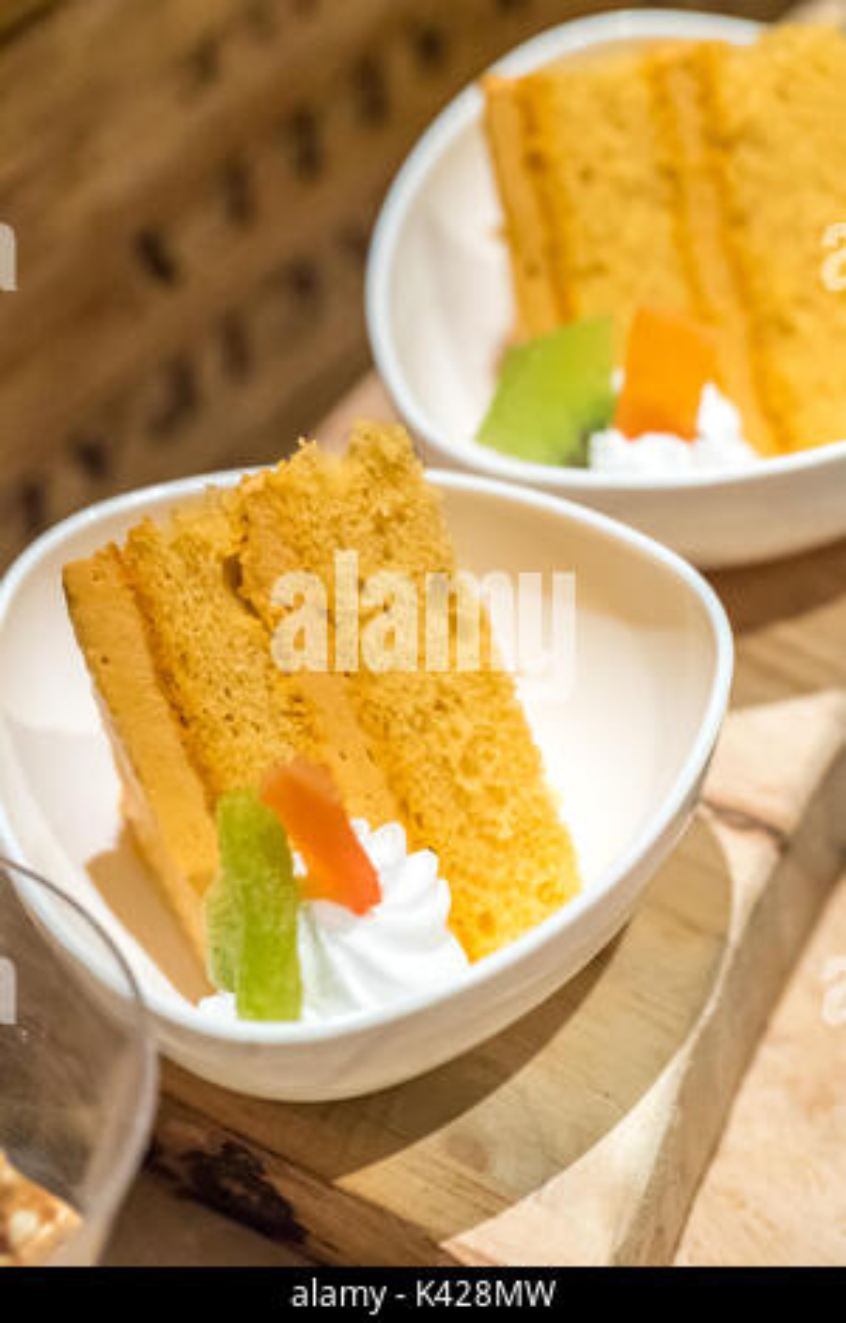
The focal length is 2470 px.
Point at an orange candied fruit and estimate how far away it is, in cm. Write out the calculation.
Pixel: (322, 836)
Endpoints: (286, 765), (365, 912)
Span in the image = √((365 − 286)² + (912 − 765)²) = 167 px
Actual span ≈ 2.0 cm
Depth = focal length × actual span / span in the image = 2470 × 2.0 / 167 = 29.6 cm
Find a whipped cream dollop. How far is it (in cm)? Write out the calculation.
Pixel: (370, 937)
Endpoints: (221, 1022), (444, 881)
Span in the image = √((444 − 221)² + (1022 − 881)²) = 264 px
Actual span ≈ 3.1 cm
Depth = focal length × actual span / span in the image = 2470 × 3.1 / 264 = 29.0 cm
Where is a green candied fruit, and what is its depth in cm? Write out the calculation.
Pixel: (255, 912)
Endpoints: (243, 791), (263, 1019)
Span in the image = √((263 − 243)² + (1019 − 791)²) = 229 px
Actual span ≈ 2.7 cm
Depth = focal length × actual span / span in the image = 2470 × 2.7 / 229 = 29.1 cm
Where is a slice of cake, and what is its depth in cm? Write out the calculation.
Pixel: (331, 715)
Endpoints: (128, 540), (568, 895)
Span in the image = √((568 − 128)² + (895 − 540)²) = 565 px
Actual span ≈ 7.2 cm
Depth = focal length × actual span / span in the image = 2470 × 7.2 / 565 = 31.5 cm
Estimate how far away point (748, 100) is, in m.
0.38
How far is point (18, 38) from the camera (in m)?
0.41
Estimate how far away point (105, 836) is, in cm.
32.6
